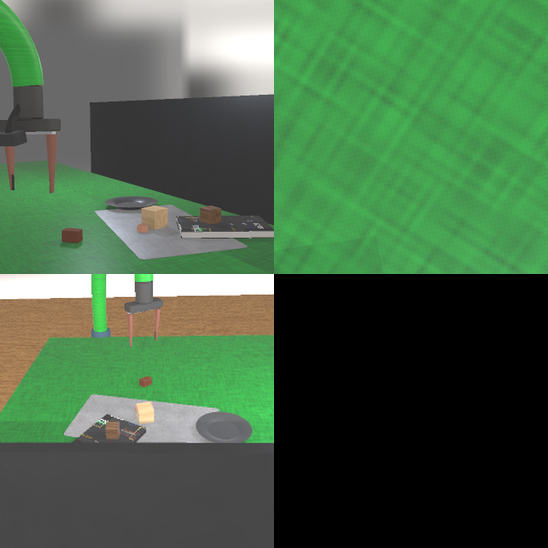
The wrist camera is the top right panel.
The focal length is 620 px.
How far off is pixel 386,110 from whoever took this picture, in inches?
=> 8.5in.
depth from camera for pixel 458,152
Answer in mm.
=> 220mm.
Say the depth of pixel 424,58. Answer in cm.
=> 21.3cm.
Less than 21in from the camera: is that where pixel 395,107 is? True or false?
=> True.
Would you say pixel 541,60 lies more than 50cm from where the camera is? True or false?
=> False.
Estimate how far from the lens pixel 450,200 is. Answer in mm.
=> 224mm.
